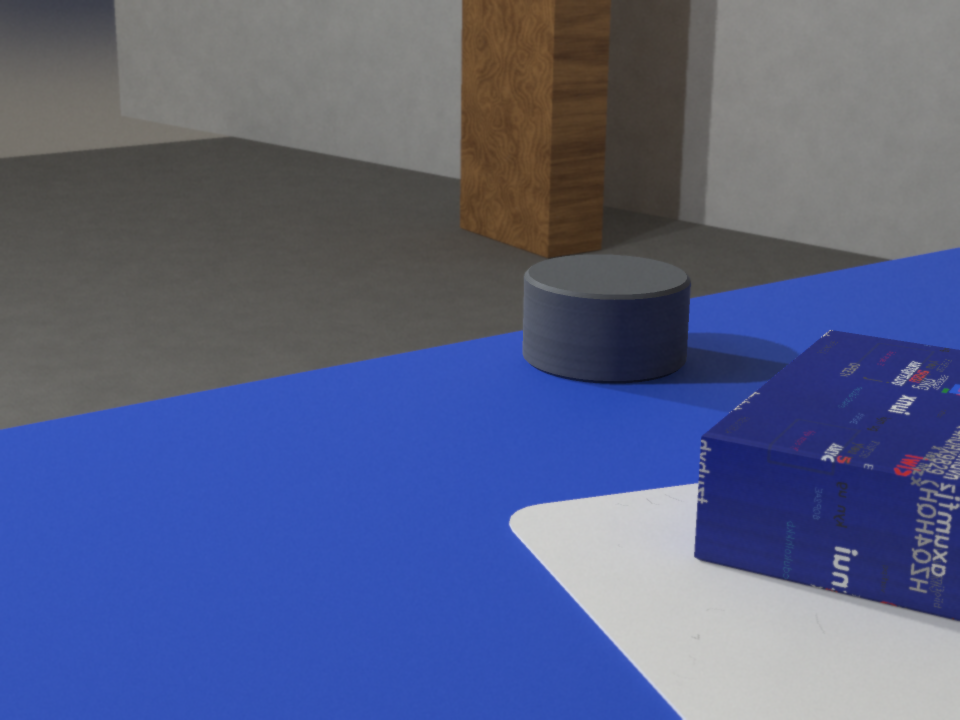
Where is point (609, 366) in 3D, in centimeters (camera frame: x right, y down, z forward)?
(3.5, 0.2, 40.9)

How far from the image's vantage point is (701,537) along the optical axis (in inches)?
11.96

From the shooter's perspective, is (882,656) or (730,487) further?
(730,487)

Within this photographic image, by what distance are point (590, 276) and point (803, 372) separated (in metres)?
0.100

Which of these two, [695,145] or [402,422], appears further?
[695,145]

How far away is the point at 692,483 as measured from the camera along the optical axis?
346 millimetres

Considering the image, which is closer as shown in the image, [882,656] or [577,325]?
[882,656]

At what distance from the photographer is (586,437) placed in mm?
373

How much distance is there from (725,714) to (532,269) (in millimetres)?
198

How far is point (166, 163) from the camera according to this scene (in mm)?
4555

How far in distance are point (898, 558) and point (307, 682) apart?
11.1 cm

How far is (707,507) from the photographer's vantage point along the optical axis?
0.301m

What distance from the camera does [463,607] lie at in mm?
287

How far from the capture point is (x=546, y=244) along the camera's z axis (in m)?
3.501

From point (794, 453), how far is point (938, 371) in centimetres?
6.4

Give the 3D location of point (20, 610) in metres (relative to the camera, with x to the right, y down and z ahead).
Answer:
(-0.085, 0.046, 0.283)

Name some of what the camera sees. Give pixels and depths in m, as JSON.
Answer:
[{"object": "cylinder", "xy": [606, 318], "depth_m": 0.405}]

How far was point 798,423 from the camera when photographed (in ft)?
0.994
